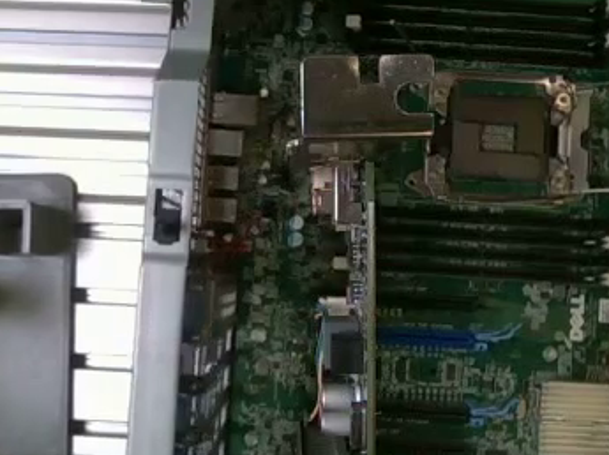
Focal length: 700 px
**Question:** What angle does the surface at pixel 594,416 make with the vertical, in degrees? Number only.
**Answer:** 89

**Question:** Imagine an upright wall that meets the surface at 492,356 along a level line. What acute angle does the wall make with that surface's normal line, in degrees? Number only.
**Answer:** 4

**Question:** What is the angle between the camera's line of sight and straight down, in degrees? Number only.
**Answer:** 5

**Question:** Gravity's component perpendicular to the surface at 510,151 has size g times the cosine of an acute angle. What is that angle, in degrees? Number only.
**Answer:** 2

